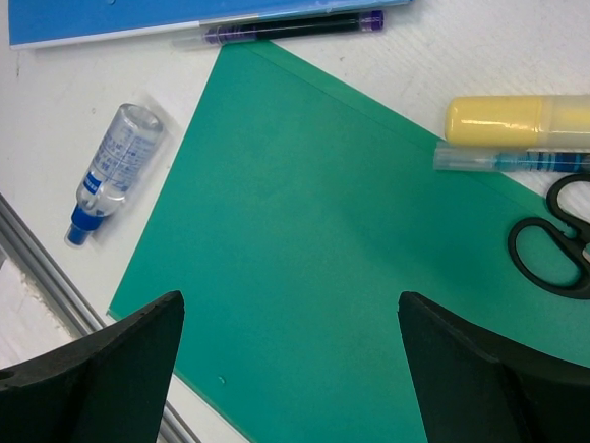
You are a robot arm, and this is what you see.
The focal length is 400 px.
Query: Side of the blue folder located at 44,20 with respect to the end effector: left or right?
Result: left
Query: Are my fingertips within 0.16 m of the green folder located at 304,209?
Result: Yes
Query: After a 0.11 m push forward along its pointing axis, is the end effector still shy of the blue folder located at 44,20?
Result: Yes
